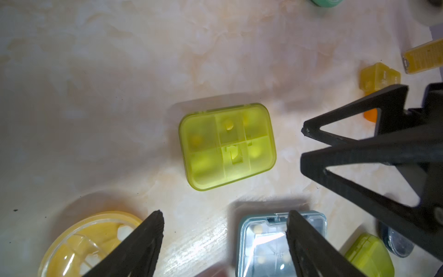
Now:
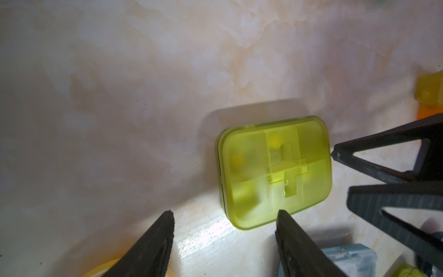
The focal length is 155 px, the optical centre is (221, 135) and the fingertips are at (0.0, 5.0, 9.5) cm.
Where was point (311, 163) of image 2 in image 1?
[256, 139]
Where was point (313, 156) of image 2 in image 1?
[257, 133]
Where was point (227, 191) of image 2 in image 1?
[186, 163]
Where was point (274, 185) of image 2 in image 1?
[223, 156]
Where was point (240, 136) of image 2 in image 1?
[193, 119]
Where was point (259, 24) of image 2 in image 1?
[211, 36]
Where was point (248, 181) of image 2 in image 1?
[201, 152]
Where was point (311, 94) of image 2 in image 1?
[260, 88]
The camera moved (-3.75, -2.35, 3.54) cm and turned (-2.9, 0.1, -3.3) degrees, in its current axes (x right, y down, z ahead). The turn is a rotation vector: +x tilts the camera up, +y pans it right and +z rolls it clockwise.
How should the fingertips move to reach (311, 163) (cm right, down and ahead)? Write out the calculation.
Match in image 1: (256, 139)
Lens distortion: small
With the camera's turn undone = (256, 139) rotated by (2.9, -0.1, 3.3) degrees = (256, 133)
Disparity in x = 256 - 311 = -55 px
Pixels from centre = 256 - 221 = 35 px
Depth = (focal length · move right - pixels from centre · move ahead) / disparity = (155 · (-3.75) - 35 · 3.54) / (-55) = (-581.25 - 123.9) / (-55) = -705.15 / (-55) = 12.8 cm
Right of the camera = (x - centre x) · depth / focal length = (311 - 221) · 12.8 / 155 = 7.4 cm
Down from the camera = (y - centre y) · depth / focal length = (163 - 135) · 12.8 / 155 = 2.3 cm
From the fingertips = (right, down, depth) - fingertips = (7.4, 2.3, 12.8) - (0.0, 5.0, 9.5) = (7.4, -2.7, 3.3) cm
Would closing now pinch that exact spot? no
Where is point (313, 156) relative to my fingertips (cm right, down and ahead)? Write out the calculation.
Match in image 1: (257, 133)
Lens distortion: small
With the camera's turn undone = (257, 133) rotated by (2.9, -0.1, 3.3) degrees = (257, 127)
Disparity in x = 257 - 313 = -56 px
Pixels from centre = 257 - 221 = 36 px
Depth = (focal length · move right - pixels from centre · move ahead) / disparity = (155 · (-3.75) - 36 · 3.54) / (-56) = (-581.25 - 127.44) / (-56) = -708.69 / (-56) = 12.7 cm
Right of the camera = (x - centre x) · depth / focal length = (313 - 221) · 12.7 / 155 = 7.5 cm
Down from the camera = (y - centre y) · depth / focal length = (156 - 135) · 12.7 / 155 = 1.7 cm
From the fingertips = (right, down, depth) - fingertips = (7.5, 1.7, 12.7) - (0.0, 5.0, 9.5) = (7.5, -3.3, 3.2) cm
Would closing now pinch that exact spot? no
